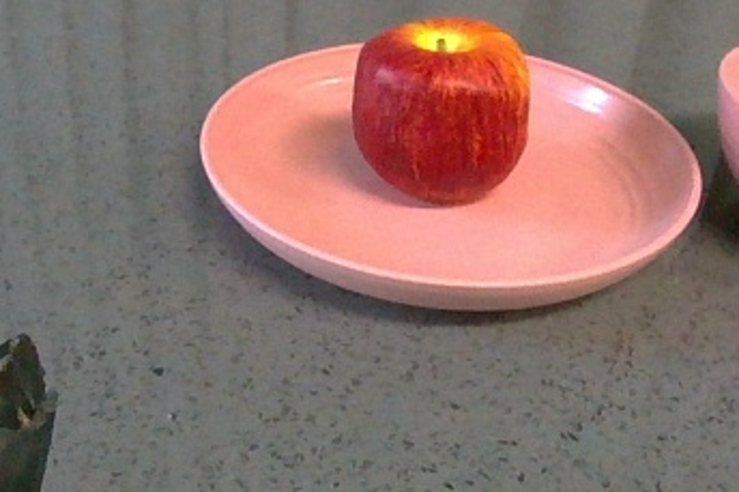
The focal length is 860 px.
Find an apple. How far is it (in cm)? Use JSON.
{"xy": [443, 84], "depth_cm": 30.8}
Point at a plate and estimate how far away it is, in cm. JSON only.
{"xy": [600, 196], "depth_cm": 34.8}
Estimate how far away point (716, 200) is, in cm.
35.9
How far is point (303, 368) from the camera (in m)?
0.267
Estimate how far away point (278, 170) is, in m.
0.360
